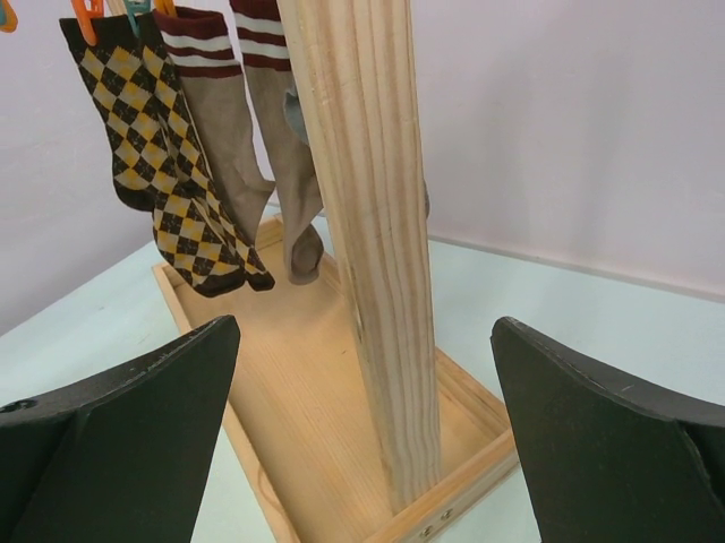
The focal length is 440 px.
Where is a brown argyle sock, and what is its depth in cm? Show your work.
Pixel: (114, 76)
Edges: (94, 46), (210, 296)
Size in the image = sqrt((210 - 94)**2 + (296 - 46)**2) = 276 px
Actual size ~ 27.4 cm
Depth = focal length * actual size / size in the image = 440 * 27.4 / 276 = 43.7 cm
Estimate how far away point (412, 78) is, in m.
0.18
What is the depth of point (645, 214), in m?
0.58
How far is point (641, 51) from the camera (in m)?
0.48
